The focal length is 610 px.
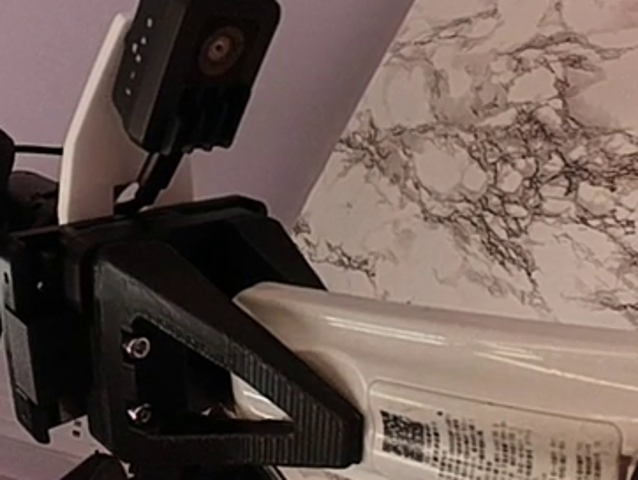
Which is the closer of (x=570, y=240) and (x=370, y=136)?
(x=570, y=240)

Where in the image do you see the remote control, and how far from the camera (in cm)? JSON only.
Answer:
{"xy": [527, 410], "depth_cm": 10.9}

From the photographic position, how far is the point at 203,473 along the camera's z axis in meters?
0.624

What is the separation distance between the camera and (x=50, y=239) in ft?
0.537

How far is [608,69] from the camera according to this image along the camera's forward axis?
467mm

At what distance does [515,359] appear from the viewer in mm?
114

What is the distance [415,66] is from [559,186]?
0.290m

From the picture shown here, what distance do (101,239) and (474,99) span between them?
1.645 feet

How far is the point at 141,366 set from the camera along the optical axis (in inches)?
6.26

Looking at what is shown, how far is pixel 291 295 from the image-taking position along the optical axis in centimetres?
15.6

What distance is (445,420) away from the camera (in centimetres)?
12.0

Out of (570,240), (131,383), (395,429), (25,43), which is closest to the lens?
(395,429)

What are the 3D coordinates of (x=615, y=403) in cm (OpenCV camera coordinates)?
(5.4, 3.1, 10.0)

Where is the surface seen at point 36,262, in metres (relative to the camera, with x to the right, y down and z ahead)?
(-0.079, 0.007, 0.159)

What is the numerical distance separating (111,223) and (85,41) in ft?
1.850

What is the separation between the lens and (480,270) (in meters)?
0.507

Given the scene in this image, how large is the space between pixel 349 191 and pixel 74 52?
36.3 centimetres

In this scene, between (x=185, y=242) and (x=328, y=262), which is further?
(x=328, y=262)
